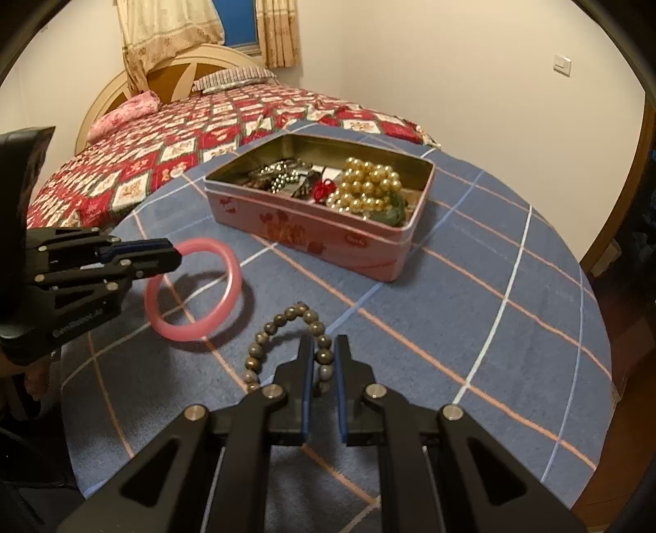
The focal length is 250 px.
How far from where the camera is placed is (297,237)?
19.7 centimetres

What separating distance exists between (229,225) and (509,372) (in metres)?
0.270

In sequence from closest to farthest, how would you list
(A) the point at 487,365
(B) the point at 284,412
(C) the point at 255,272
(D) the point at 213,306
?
(B) the point at 284,412
(A) the point at 487,365
(D) the point at 213,306
(C) the point at 255,272

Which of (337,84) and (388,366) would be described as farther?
(337,84)

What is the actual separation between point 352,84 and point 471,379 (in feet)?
7.747

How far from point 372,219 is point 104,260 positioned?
210 millimetres

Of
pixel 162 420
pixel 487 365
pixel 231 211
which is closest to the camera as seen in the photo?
pixel 162 420

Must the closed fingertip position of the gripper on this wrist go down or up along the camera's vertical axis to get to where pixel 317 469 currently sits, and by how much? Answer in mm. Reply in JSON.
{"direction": "down", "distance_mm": 60}

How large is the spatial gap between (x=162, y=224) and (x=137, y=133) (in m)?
0.996

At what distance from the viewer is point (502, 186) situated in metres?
0.284

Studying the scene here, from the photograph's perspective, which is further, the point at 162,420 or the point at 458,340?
the point at 458,340

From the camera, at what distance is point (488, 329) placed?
151 millimetres

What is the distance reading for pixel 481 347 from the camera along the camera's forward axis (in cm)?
14.3

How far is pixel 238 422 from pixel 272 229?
167 mm

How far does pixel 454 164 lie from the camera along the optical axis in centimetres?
32.1

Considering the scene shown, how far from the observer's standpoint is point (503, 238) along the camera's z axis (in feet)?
0.708

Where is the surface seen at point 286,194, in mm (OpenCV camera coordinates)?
(-32, -83, 233)

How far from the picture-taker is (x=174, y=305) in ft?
0.561

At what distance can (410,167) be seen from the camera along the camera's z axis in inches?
9.77

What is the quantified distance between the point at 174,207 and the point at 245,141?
0.753 feet

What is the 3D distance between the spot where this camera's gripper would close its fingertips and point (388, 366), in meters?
0.044

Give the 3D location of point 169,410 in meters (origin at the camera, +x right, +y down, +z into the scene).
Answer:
(-0.092, 0.079, 0.117)

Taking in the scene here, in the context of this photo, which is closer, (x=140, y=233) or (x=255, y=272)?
(x=255, y=272)

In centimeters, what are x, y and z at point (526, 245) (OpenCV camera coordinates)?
(22.8, -3.8, 20.6)

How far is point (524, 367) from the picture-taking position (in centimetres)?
12.6

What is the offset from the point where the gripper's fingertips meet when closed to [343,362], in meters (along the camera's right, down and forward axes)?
(0.008, -0.003, -0.031)

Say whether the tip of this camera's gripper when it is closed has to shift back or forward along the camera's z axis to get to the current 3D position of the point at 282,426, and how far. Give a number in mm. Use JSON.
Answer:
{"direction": "back", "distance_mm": 63}
